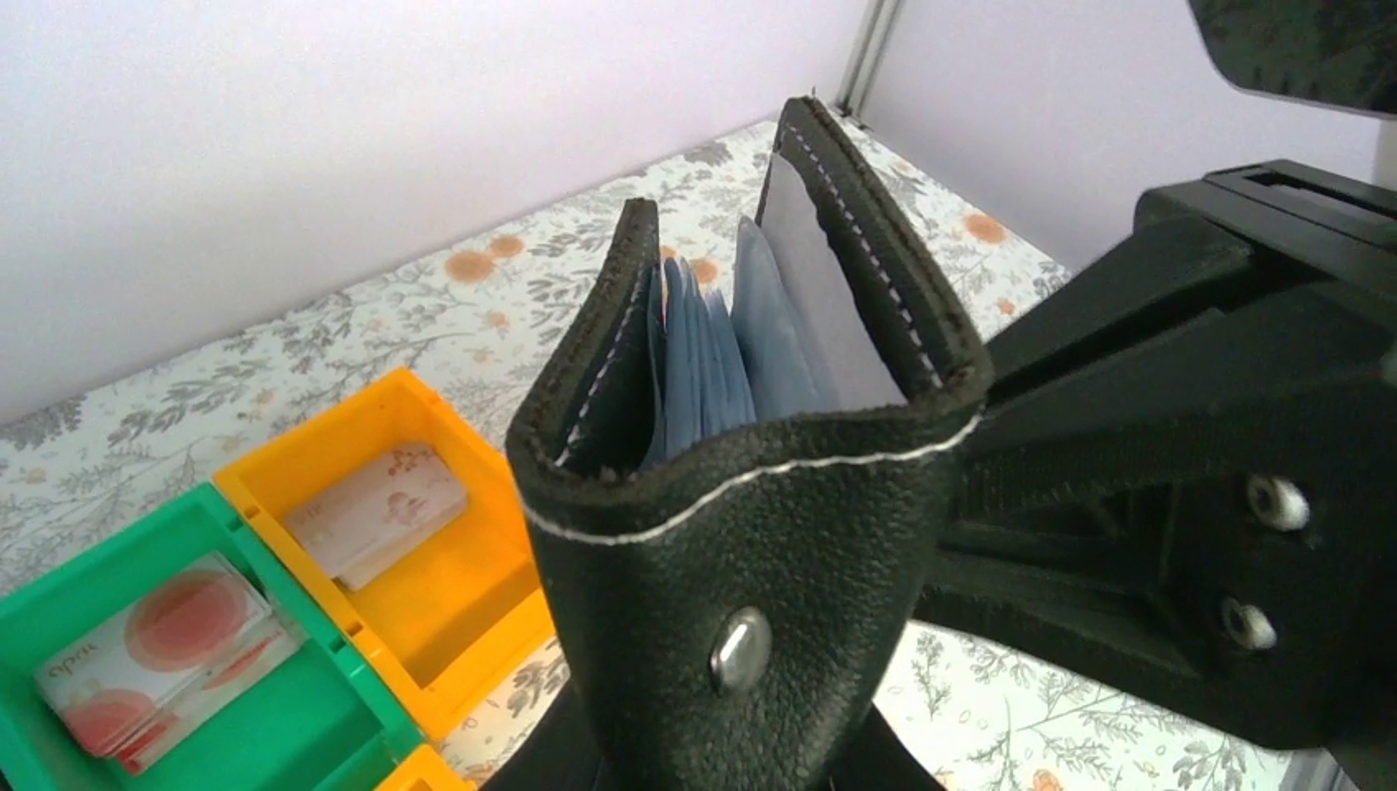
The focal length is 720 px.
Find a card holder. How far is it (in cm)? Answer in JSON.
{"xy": [743, 534], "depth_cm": 4.7}
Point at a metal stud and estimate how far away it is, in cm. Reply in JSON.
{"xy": [740, 658], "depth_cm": 5.1}
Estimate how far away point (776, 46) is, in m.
0.762
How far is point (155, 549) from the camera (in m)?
0.364
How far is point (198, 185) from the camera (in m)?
0.449
